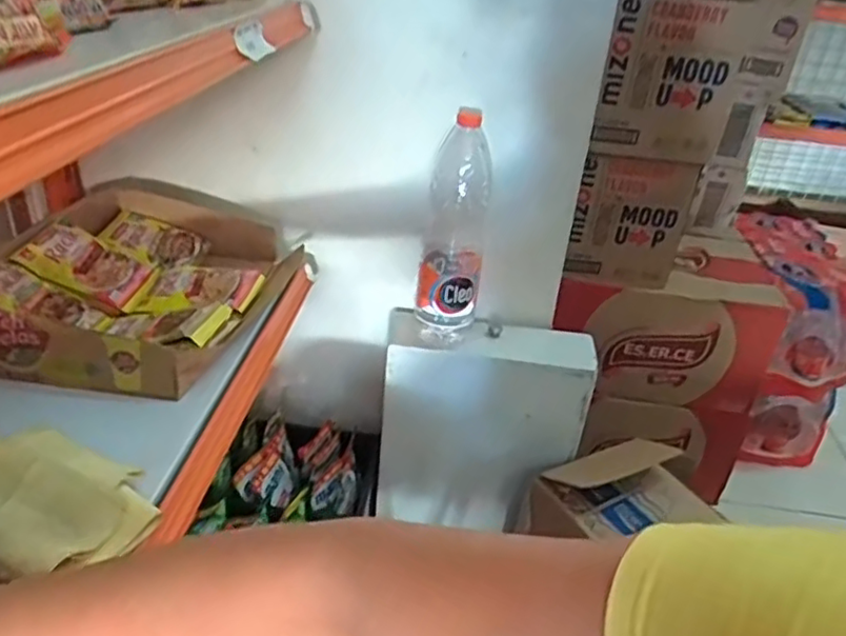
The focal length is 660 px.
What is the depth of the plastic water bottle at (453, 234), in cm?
91.9
